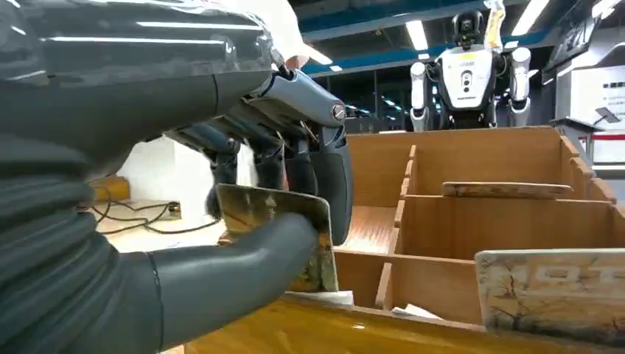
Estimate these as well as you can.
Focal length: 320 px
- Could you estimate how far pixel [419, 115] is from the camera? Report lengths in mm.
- It's 2023 millimetres away.
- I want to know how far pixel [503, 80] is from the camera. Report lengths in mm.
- About 1921 millimetres.
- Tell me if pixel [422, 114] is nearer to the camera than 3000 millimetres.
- yes
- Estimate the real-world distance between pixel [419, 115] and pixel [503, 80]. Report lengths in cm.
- Just about 53.0 centimetres.
